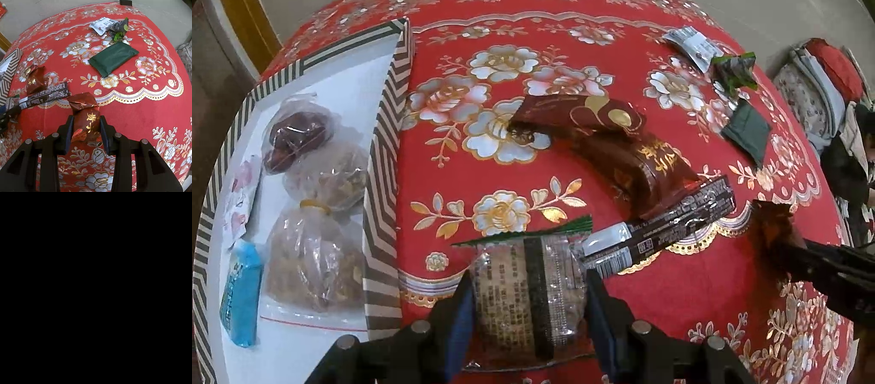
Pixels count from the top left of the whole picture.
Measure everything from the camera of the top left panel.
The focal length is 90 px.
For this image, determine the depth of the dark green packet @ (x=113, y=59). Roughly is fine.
15 centimetres
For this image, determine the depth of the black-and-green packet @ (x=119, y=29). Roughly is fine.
15 centimetres
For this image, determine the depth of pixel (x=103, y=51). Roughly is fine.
16 centimetres
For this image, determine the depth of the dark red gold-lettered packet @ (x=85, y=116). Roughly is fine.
11 centimetres
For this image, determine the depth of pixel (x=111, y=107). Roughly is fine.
14 centimetres
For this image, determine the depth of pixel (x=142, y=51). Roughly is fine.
16 centimetres
